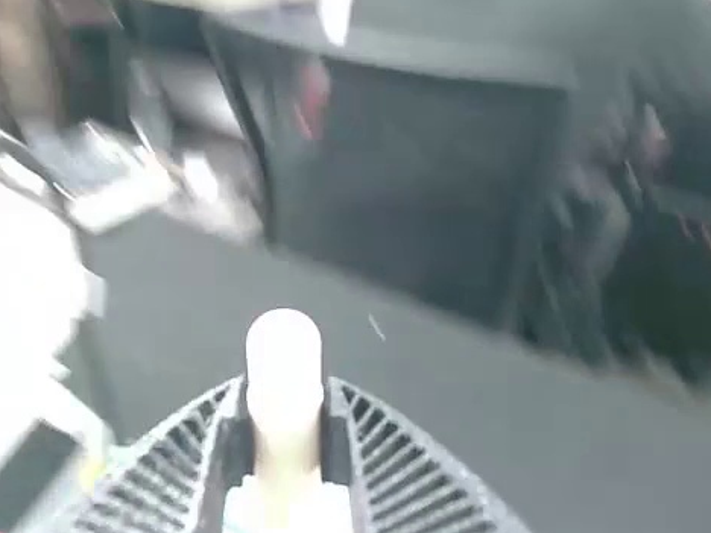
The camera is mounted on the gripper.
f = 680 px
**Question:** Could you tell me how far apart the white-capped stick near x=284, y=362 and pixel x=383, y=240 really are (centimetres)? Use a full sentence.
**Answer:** The actual distance between the white-capped stick near x=284, y=362 and pixel x=383, y=240 is close to 73.0cm.

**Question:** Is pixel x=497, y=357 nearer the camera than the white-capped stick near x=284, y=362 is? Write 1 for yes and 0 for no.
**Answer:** 0

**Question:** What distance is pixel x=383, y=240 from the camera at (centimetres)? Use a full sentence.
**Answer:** The camera sees pixel x=383, y=240 at a depth of 84.8cm.

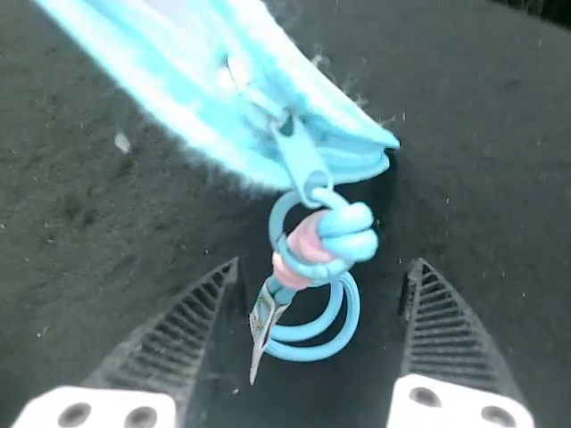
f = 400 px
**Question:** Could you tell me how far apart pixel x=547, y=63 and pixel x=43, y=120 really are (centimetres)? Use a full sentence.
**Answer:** The actual distance between pixel x=547, y=63 and pixel x=43, y=120 is close to 35.4cm.

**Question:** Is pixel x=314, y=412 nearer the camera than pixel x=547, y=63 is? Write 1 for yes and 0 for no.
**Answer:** 1

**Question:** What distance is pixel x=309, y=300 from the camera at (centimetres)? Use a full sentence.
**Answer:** The camera sees pixel x=309, y=300 at a depth of 19.1cm.

